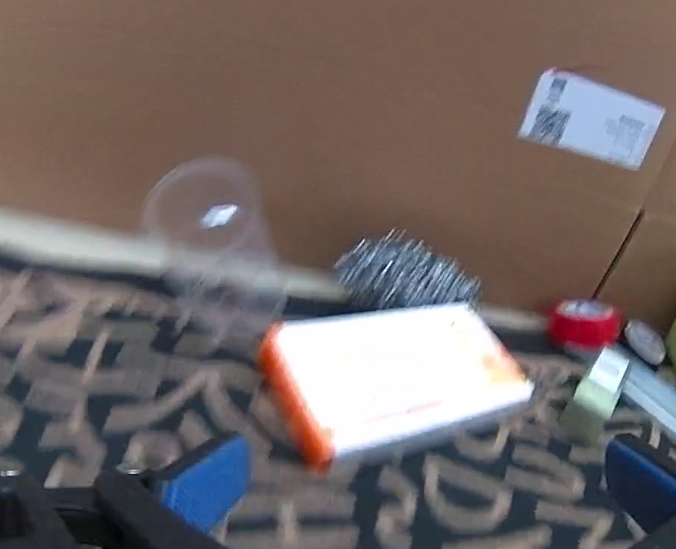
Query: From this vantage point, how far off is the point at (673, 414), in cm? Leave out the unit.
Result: 27.8
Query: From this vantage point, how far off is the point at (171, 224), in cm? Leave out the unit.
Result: 28.5
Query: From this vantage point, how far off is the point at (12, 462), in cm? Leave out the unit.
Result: 18.0
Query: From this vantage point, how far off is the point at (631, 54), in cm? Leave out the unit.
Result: 25.1
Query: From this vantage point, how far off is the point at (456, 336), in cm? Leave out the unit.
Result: 27.5
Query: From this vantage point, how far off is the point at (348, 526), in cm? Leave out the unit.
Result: 19.7
